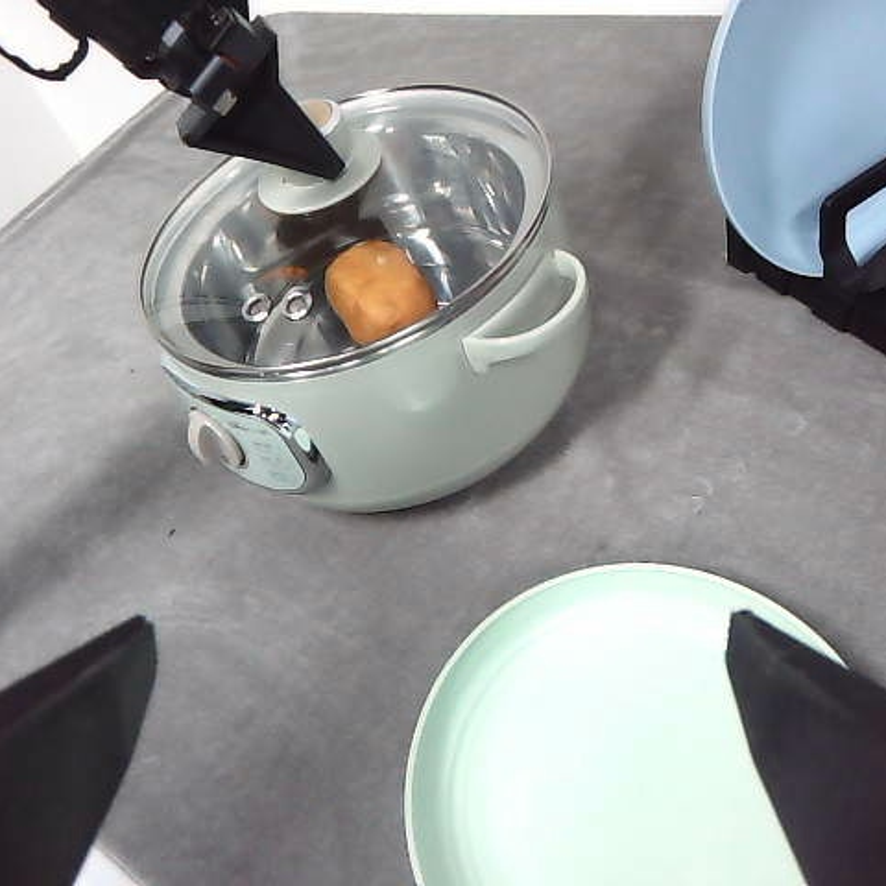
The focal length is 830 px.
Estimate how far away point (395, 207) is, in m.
0.545
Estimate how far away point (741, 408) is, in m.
0.477
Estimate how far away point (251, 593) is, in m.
0.493
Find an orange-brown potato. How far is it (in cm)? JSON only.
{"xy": [379, 288], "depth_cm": 48.1}
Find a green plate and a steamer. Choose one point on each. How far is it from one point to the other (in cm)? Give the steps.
Green plate: pixel (611, 737), depth ≈ 37.8 cm
Steamer: pixel (429, 423), depth ≈ 42.1 cm
Offset across the image ≈ 16.5 cm
Depth offset = 42.1 − 37.8 = 4.3 cm
Total distance = √(offset across the image² + depth offset²) = √(16.5² + 4.3²) = 17.1 cm
